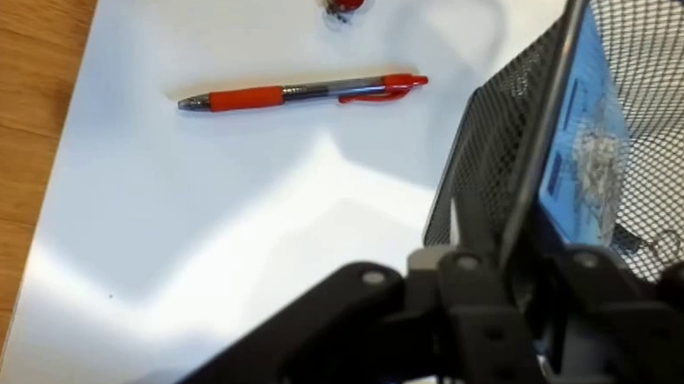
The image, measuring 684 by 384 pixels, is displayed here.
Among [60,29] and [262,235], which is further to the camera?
[60,29]

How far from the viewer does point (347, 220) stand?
15.21 inches

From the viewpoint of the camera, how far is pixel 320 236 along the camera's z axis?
1.254 ft

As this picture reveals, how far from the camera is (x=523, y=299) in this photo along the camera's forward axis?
146mm

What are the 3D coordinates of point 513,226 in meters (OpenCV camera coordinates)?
(0.040, 0.008, 0.148)

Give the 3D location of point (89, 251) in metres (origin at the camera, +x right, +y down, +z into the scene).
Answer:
(-0.130, 0.030, 0.343)

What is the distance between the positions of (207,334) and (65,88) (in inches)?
30.21

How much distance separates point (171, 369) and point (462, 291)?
28.6 cm

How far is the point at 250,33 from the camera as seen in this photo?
351mm

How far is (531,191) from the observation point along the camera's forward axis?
15.1 centimetres

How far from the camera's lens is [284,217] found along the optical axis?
14.70 inches

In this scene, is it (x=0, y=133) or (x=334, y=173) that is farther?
(x=0, y=133)

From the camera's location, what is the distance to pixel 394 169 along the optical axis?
15.40 inches

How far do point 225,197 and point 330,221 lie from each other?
63 mm

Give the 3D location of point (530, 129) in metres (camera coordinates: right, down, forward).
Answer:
(0.045, -0.015, 0.152)

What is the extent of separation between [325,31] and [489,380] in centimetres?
30.2

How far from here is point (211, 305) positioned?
14.47 inches

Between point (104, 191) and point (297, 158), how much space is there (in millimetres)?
103

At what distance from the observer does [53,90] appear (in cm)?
100.5

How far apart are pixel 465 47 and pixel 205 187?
17.8cm

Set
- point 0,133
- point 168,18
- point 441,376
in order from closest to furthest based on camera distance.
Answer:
point 441,376
point 168,18
point 0,133

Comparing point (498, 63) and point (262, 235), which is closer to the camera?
point (262, 235)

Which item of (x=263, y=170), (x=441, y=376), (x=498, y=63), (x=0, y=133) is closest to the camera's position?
(x=441, y=376)
